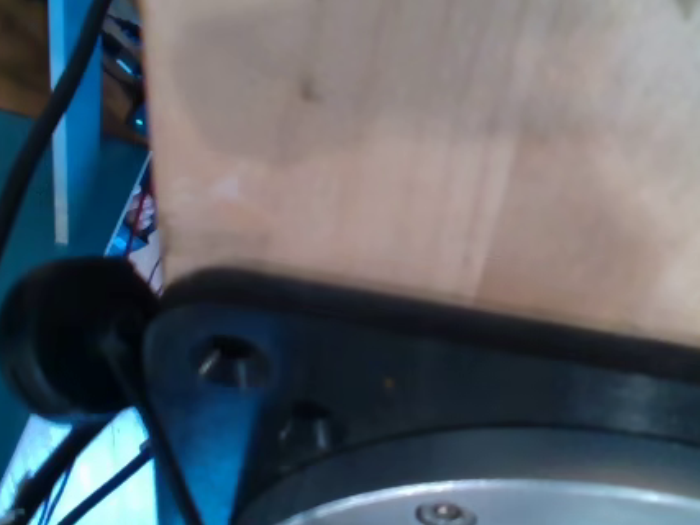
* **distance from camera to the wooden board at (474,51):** 0.108 m.
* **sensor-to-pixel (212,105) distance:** 0.119 m.
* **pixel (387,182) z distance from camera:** 0.123 m.
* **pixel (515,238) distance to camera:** 0.127 m.
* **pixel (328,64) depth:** 0.112 m.
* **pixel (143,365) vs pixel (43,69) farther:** Pixel (43,69).
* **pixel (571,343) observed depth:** 0.136 m.
